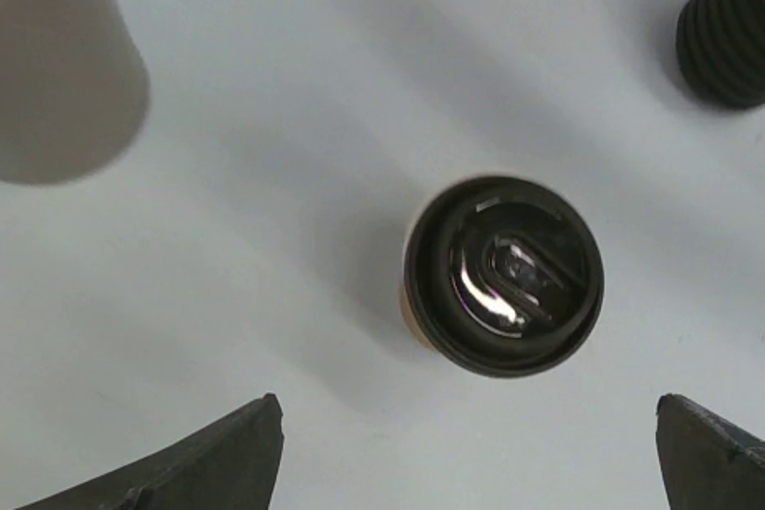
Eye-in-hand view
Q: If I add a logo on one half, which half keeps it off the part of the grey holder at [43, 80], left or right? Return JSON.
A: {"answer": "right"}
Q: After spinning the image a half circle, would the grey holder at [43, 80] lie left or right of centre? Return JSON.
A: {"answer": "right"}
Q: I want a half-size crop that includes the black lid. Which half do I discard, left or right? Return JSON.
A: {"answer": "left"}
